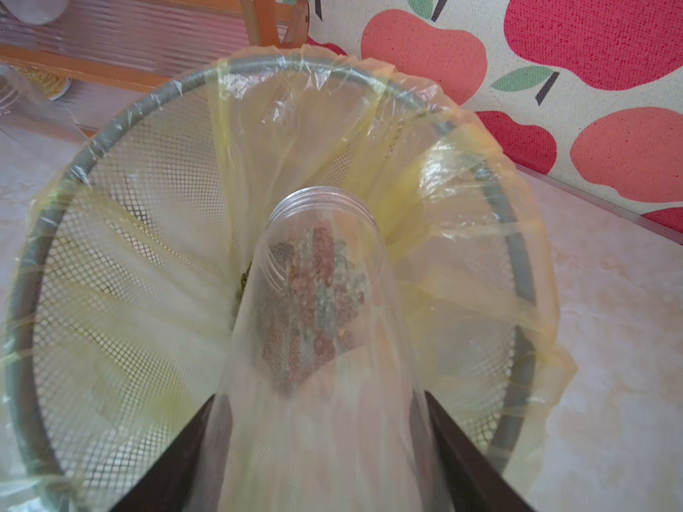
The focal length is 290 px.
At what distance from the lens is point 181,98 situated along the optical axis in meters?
0.153

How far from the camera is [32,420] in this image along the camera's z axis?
10.3cm

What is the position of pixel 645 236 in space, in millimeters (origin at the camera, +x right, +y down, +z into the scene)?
(449, -28, 468)

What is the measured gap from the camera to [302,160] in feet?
0.660

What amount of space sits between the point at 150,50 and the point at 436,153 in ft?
1.153

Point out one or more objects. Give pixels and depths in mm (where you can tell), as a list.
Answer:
- bin [51,231]: 125 mm
- open clear jar [2,102]

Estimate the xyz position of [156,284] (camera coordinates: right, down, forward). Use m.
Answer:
(-0.127, 0.018, 0.187)

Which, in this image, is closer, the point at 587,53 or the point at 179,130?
the point at 179,130

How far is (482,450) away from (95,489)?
155mm

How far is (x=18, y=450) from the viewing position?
0.097 meters

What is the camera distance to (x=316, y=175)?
0.693 feet

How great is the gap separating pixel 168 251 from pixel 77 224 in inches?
2.40

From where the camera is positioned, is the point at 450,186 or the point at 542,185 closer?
the point at 450,186

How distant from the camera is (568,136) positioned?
17.74 inches

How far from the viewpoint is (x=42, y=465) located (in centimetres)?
9.9

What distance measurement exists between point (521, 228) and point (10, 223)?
620 millimetres

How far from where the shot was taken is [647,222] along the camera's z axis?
1.639 ft

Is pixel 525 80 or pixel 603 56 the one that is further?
pixel 525 80
